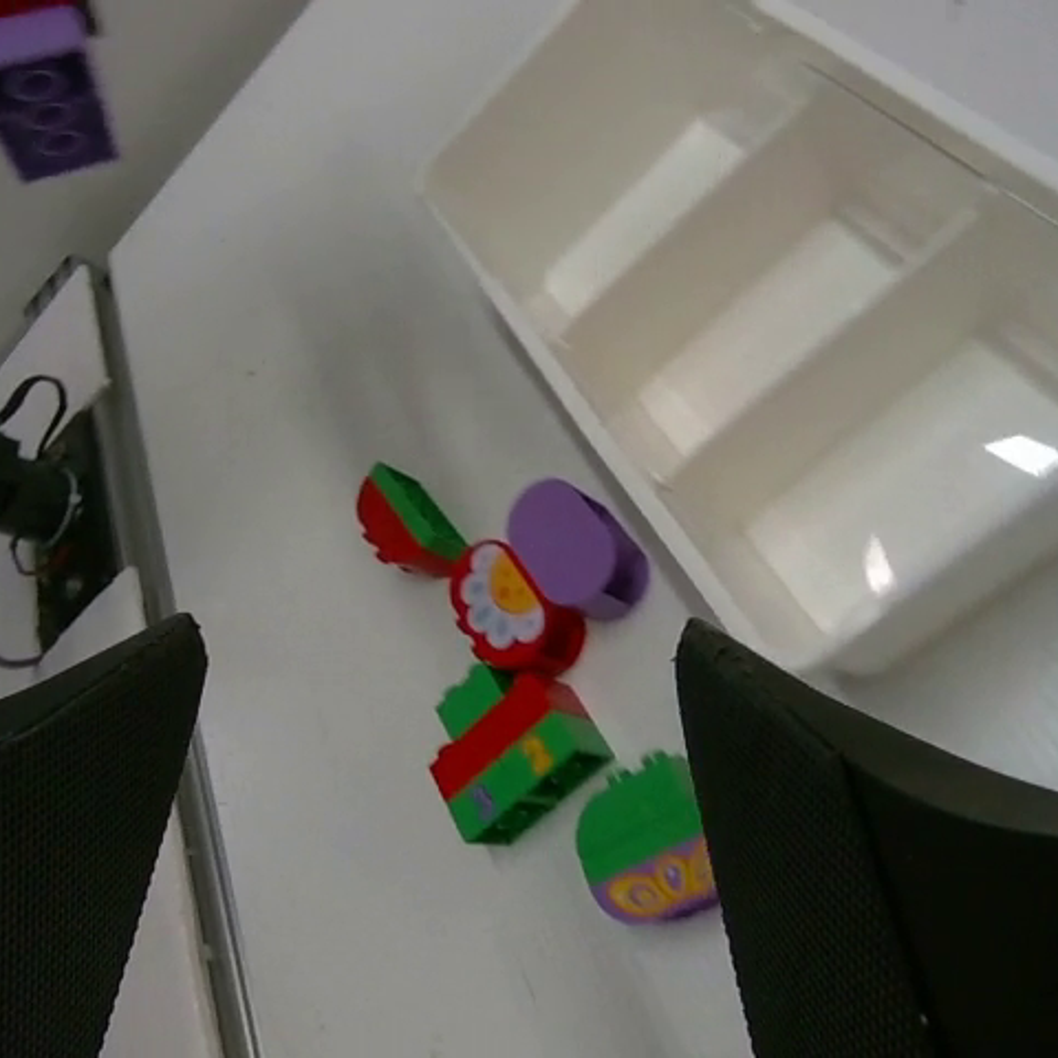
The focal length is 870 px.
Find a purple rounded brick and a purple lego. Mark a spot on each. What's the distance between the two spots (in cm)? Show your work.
Purple rounded brick: at (585, 560), depth ≈ 35.3 cm
Purple lego: at (45, 109), depth ≈ 23.4 cm
Offset in the image plane ≈ 20.6 cm
Depth offset = 35.3 - 23.4 = 11.9 cm
Distance = √(offset in the image plane² + depth offset²) = √(20.6² + 11.9²) = 23.8 cm
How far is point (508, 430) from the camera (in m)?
0.443
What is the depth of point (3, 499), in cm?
62.9
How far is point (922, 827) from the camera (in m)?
0.069
